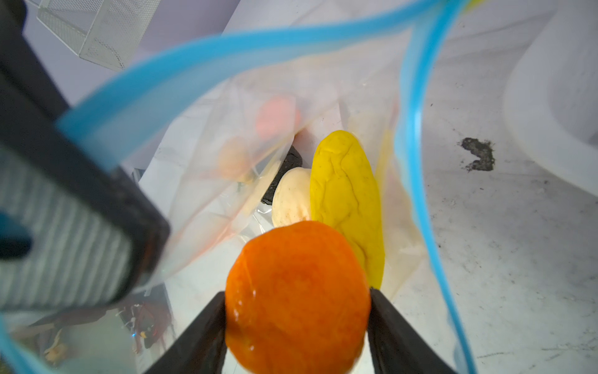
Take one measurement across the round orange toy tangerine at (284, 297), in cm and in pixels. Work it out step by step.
Physical size ~ 5.5 cm
Edge pixels: (225, 297), (369, 297)
Apparent size = 369 - 225 = 144 px
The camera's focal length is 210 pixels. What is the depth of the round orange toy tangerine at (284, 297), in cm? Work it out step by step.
Depth = focal length * physical size / apparent size = 210 * 5.5 / 144 = 8.0 cm
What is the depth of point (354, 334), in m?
0.073
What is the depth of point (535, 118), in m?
0.088
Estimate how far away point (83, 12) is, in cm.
35.4
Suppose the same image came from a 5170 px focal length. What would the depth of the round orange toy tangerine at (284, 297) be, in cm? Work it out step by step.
Depth = focal length * physical size / apparent size = 5170 * 5.5 / 144 = 197.5 cm
